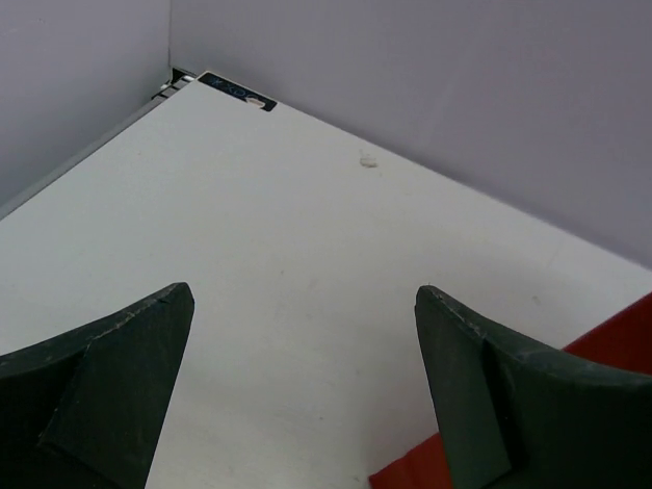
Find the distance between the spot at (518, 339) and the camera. 94mm
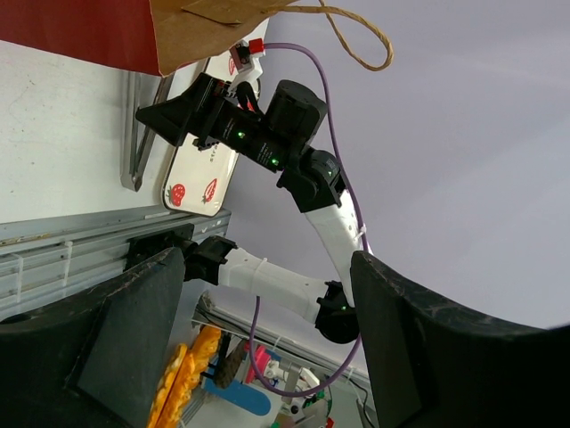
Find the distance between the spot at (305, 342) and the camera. 956mm
